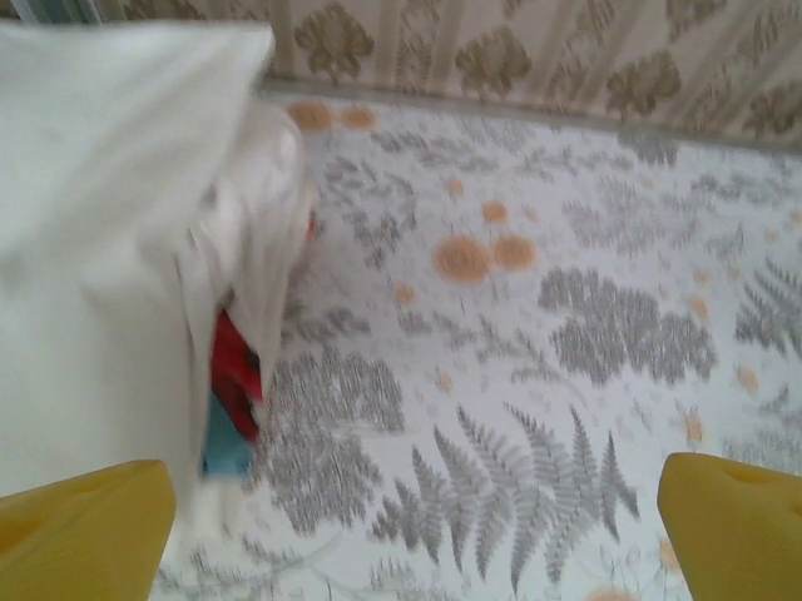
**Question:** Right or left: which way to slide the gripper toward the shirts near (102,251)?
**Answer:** Left

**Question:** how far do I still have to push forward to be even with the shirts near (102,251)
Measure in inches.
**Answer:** 3.3 inches

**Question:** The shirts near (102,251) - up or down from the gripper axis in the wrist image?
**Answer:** Up

